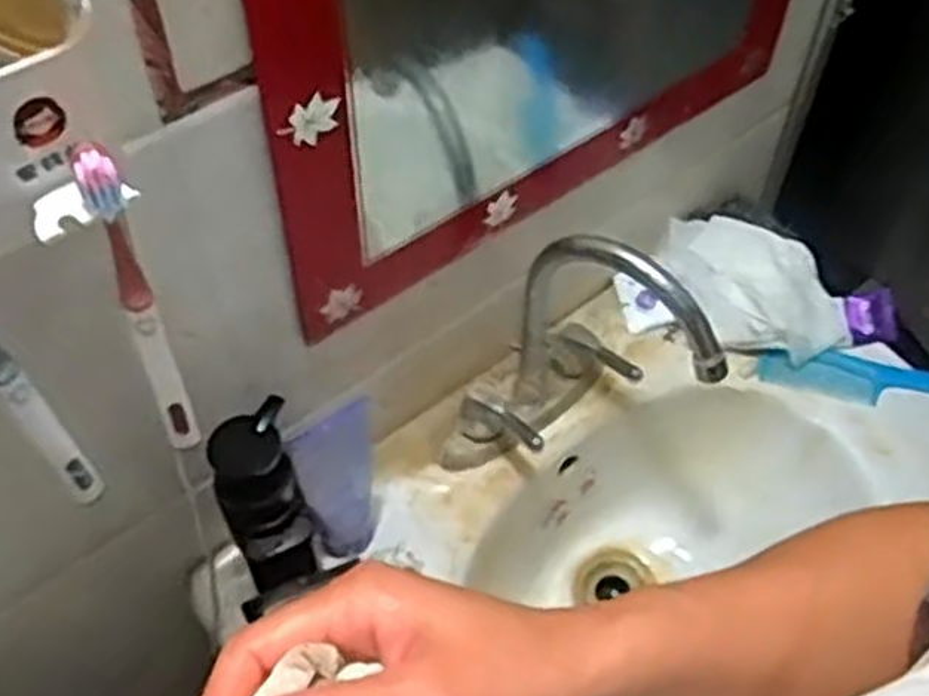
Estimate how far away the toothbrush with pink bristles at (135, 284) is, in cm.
43.8
